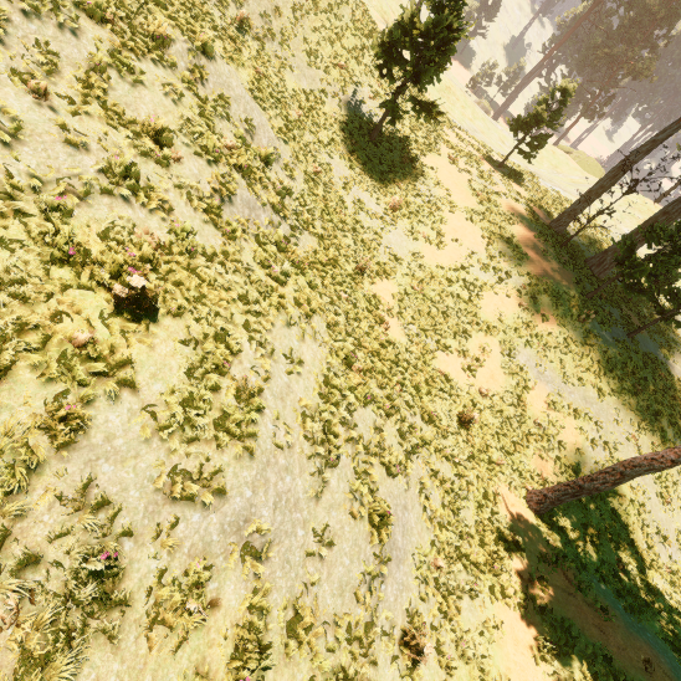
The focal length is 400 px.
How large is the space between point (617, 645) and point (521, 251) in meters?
17.3

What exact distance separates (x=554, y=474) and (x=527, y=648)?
7.44 metres

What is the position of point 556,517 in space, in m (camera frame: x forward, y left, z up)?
(15.74, -8.29, -6.87)

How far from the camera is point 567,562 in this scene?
1454cm

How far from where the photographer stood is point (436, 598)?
33.3 feet

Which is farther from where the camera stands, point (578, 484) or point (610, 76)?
point (610, 76)

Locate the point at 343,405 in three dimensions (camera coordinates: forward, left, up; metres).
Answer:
(9.36, -0.05, -1.54)

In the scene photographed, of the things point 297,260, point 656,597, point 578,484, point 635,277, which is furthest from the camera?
point 635,277

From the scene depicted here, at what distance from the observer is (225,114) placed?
1154 centimetres

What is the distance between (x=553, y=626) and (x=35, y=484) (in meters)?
14.5

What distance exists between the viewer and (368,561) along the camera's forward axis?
8.33m

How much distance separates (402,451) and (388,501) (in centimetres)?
194

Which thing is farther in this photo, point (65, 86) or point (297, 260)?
point (297, 260)

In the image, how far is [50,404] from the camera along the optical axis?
176 inches

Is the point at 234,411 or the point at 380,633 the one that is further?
the point at 380,633

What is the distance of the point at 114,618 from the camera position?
431 centimetres

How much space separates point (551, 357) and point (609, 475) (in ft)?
24.0

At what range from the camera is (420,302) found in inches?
716

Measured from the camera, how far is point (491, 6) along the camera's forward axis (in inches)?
3227

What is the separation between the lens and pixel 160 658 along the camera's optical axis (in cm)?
453

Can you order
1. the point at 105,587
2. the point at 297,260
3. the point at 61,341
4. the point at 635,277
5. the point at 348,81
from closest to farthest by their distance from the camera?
the point at 105,587, the point at 61,341, the point at 297,260, the point at 635,277, the point at 348,81

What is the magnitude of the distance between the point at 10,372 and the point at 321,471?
5378mm

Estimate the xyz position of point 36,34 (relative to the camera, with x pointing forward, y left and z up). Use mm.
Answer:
(7260, 5699, 5727)
